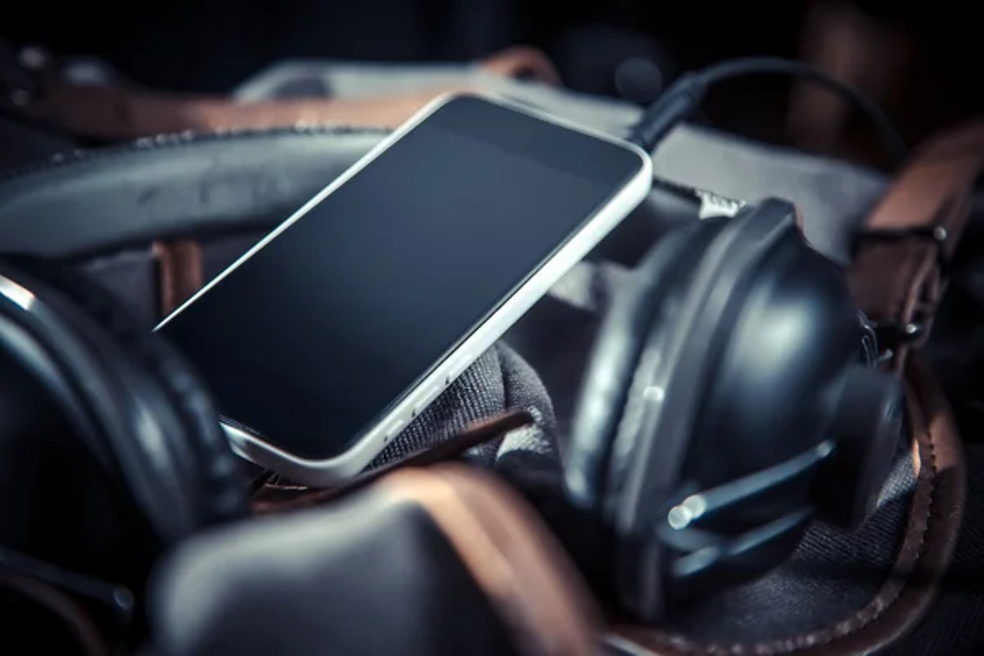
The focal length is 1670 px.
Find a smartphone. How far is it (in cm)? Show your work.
Position in the image: (400, 281)
Edge pixels: (223, 414), (592, 133)
Apparent size = √((592 - 223)² + (414 - 133)²) = 464 px
Physical size ≈ 12.1 cm
Depth = focal length × physical size / apparent size = 1670 × 12.1 / 464 = 43.5 cm
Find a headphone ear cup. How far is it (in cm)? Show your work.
Position in the image: (617, 369)
Edge pixels: (571, 501), (679, 228)
Apparent size = √((679 - 571)² + (501 - 228)²) = 294 px
Physical size ≈ 6.0 cm
Depth = focal length × physical size / apparent size = 1670 × 6.0 / 294 = 34.1 cm
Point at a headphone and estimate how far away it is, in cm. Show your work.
Position in the image: (728, 410)
Edge pixels: (646, 620), (794, 210)
Apparent size = √((794 - 646)² + (620 - 210)²) = 436 px
Physical size ≈ 9.0 cm
Depth = focal length × physical size / apparent size = 1670 × 9.0 / 436 = 34.5 cm
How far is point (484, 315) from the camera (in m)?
0.417
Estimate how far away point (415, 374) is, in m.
0.407
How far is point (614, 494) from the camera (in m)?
0.338
